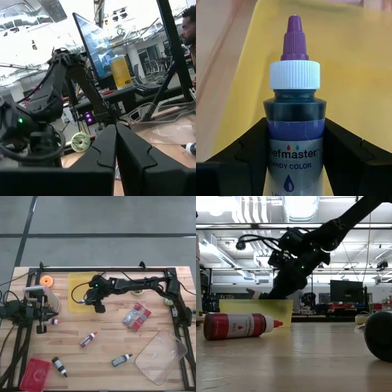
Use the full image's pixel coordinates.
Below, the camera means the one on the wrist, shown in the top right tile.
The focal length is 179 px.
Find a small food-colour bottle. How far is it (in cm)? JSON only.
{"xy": [295, 103], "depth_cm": 8.2}
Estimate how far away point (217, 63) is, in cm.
19.7
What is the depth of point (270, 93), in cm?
18.7
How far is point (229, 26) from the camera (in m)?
0.22
